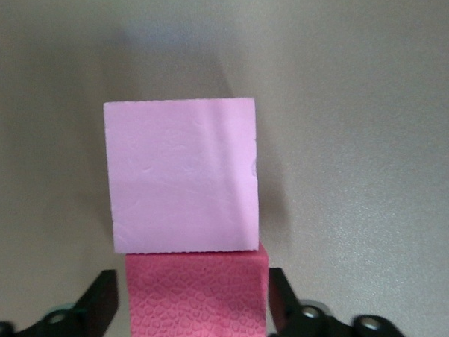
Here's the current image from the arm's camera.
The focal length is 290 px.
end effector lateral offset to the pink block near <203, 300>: right: 0.7 centimeters
